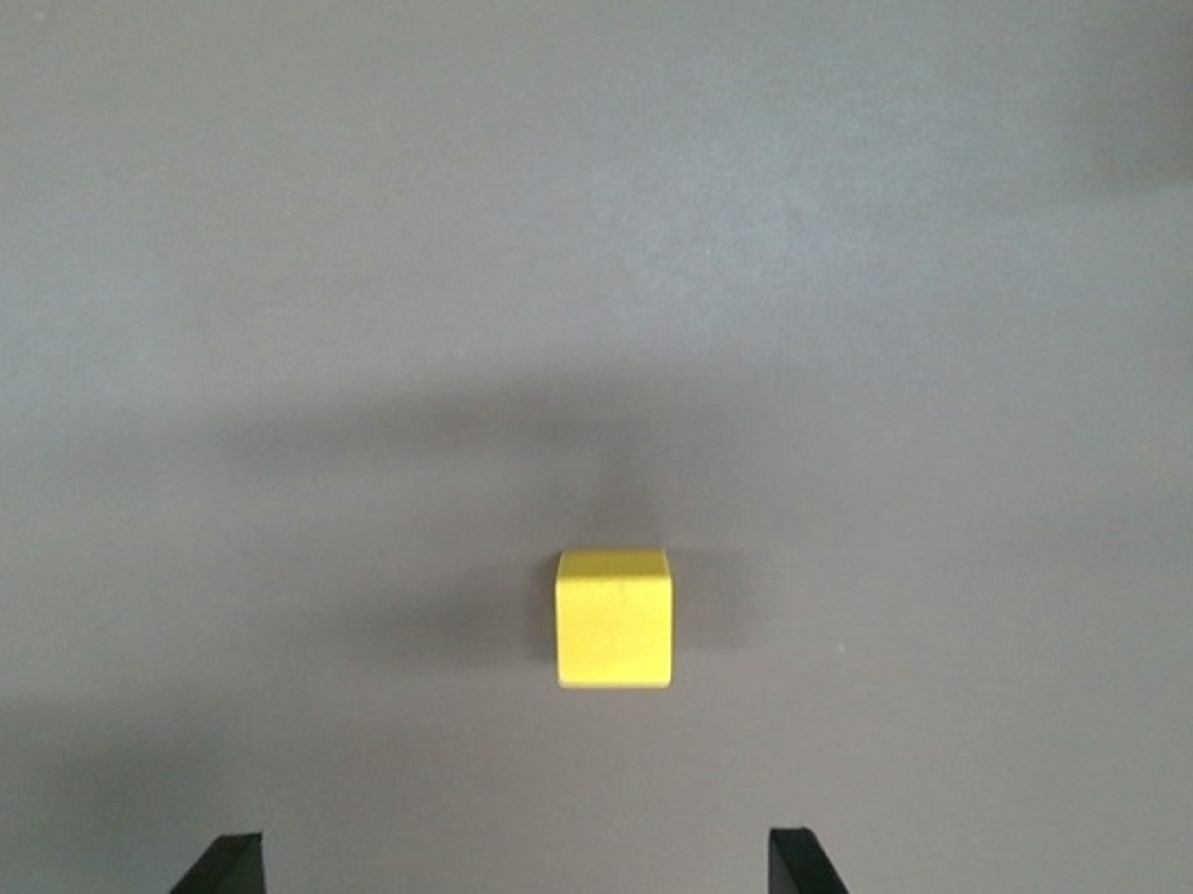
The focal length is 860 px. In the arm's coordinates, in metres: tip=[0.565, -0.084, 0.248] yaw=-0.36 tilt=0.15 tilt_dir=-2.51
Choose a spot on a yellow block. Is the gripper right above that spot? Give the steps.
Yellow block: at (609, 591)
Going straight down, the gripper lands at: (588, 534)
Gap right in the picture ≈ 0.011 m
Gap up in the picture ≈ -0.015 m
Picture right, in the arm's axes = (cos(yaw), sin(yaw)) = (cos(-0.36), sin(-0.36)) = (0.936, -0.352)
Picture up, in the arm's axes = (-sin(yaw), cos(yaw)) = (0.352, 0.936)
Move = gap right × picture right + gap up × picture up = 0.011 × (0.936, -0.352) + (-0.015) × (0.352, 0.936) = (0.005, -0.018) m
Goal = tip + move = (0.565, -0.084) + (0.005, -0.018) = (0.570, -0.102) m
Distance to move = √(0.005² + (-0.018)²) = 0.019 m
Lined up (within 0.02 m)? 0.019 < 0.02, so yes
